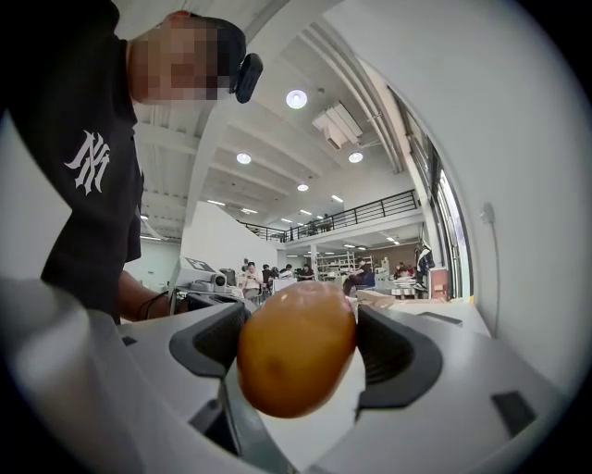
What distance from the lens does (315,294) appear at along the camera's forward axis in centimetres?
9.4

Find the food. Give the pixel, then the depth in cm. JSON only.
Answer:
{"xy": [296, 357], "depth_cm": 6.6}

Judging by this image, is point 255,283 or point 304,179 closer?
point 255,283

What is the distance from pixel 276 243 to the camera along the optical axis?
312.25 inches

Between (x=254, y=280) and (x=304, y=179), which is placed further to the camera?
(x=304, y=179)

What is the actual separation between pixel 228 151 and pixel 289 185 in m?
3.419

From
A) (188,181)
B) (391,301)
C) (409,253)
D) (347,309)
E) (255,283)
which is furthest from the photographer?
(409,253)

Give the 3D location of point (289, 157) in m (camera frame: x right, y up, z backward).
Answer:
(-0.378, 3.308, -5.417)

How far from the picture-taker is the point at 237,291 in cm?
239.4

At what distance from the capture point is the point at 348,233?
5.825 meters

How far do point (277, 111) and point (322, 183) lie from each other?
3.868 metres

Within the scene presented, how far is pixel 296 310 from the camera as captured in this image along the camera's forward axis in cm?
8.2

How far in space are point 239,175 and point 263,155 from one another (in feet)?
4.860

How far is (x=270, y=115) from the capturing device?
3.556 metres

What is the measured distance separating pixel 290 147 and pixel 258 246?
4.391m

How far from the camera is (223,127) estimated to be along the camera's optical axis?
3.628ft

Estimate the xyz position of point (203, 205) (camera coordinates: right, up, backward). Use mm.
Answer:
(-3433, 1107, -4472)

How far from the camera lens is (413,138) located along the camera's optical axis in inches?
109.30
